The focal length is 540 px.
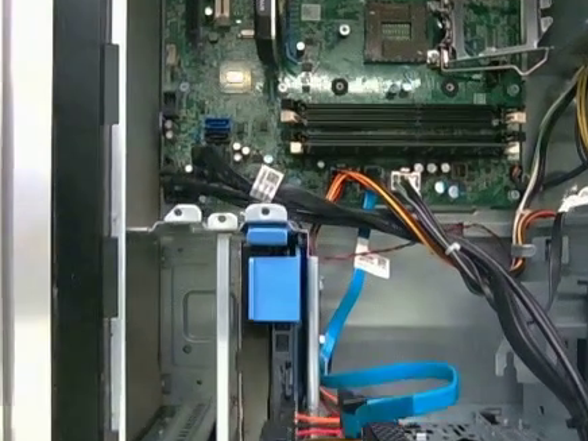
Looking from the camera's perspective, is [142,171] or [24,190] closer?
[142,171]

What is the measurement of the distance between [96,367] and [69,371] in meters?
0.010

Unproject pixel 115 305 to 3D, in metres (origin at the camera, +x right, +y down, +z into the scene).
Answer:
(-0.070, 0.034, 0.209)

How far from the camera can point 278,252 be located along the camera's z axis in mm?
225

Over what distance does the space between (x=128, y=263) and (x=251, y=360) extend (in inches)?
4.27

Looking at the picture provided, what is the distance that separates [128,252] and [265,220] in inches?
4.40

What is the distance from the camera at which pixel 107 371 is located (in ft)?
0.676

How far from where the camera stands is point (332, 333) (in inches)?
12.09

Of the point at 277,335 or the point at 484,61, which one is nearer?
the point at 277,335

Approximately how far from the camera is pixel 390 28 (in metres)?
0.368

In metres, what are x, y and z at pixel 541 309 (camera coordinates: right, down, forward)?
(0.132, 0.047, 0.282)

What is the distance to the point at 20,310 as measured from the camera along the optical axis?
37.6 centimetres

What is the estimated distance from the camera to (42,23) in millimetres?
387

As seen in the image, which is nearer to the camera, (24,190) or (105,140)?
(105,140)

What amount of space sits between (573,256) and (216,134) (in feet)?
0.760

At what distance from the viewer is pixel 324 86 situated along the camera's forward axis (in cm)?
36.6

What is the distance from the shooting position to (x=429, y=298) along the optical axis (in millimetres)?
379

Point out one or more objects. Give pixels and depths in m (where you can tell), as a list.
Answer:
- disk (274, 285): 0.220 m
- blue flat cable (437, 397)
